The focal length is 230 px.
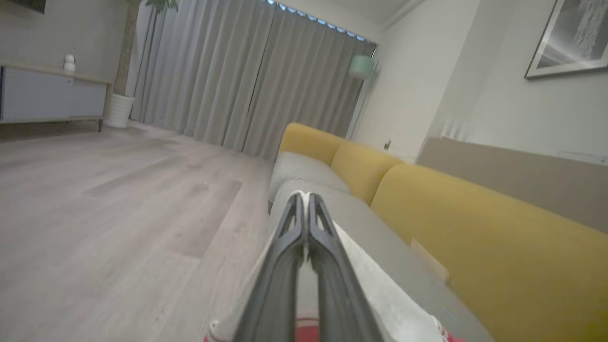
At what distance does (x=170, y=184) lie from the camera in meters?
1.65

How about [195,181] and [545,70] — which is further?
[195,181]

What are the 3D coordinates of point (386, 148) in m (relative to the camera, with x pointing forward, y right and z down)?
(2.210, 0.792, -0.312)

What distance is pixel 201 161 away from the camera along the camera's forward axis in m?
2.40

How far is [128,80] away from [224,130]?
4.281 ft

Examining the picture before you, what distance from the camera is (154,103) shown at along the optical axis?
3.23 metres

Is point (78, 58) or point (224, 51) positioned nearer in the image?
point (78, 58)

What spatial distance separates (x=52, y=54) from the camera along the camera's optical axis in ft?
6.01

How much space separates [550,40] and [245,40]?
313.5 cm

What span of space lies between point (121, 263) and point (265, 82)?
3.02 metres

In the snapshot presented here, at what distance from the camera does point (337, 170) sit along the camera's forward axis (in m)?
2.38

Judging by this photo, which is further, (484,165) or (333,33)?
(333,33)

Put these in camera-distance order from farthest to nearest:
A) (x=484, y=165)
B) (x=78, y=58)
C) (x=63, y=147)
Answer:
1. (x=78, y=58)
2. (x=63, y=147)
3. (x=484, y=165)

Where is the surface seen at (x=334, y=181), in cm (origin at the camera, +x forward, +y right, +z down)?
(179.8, 23.5, 0.0)

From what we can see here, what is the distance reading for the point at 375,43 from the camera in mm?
3327

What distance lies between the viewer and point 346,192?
162.1 cm

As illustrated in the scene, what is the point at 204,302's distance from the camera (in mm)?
813

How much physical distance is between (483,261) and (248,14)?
12.089 ft

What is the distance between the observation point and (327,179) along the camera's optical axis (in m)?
1.77

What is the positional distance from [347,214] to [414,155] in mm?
993

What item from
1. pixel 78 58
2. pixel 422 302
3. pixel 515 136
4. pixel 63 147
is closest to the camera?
pixel 422 302

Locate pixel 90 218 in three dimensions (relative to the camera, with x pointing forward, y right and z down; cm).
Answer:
(101.7, -97.0, 16.9)

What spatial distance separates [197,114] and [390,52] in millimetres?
2724
